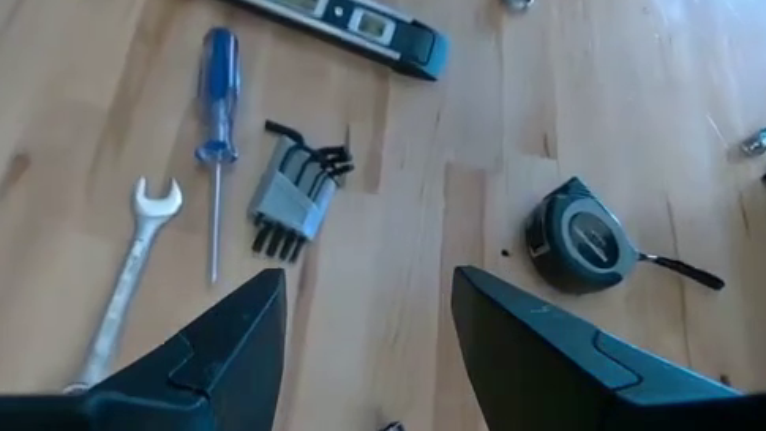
Give me the fingertip distance to the hex keys located at <291, 191>. Use inches.

approx. 7.9 in

